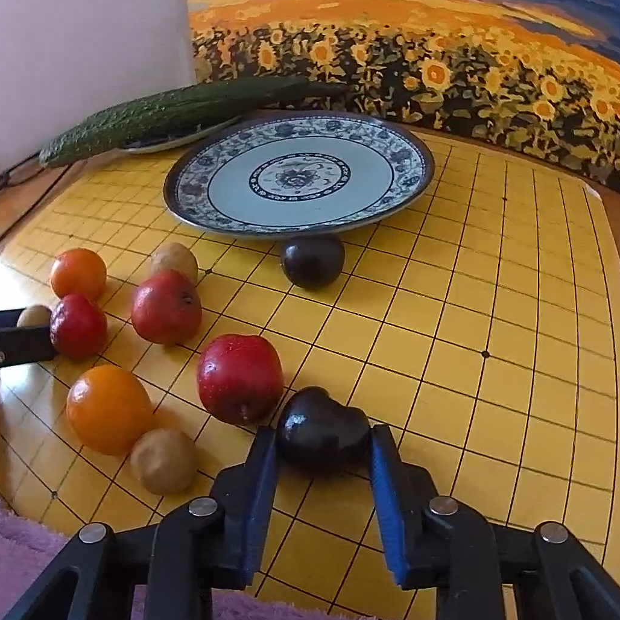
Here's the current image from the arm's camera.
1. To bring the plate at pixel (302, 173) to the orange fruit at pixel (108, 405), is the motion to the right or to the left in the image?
Left
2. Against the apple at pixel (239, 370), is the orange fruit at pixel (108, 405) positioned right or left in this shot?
Left
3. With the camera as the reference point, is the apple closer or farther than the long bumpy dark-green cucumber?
Closer
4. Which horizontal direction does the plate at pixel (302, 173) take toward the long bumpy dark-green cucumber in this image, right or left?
Left
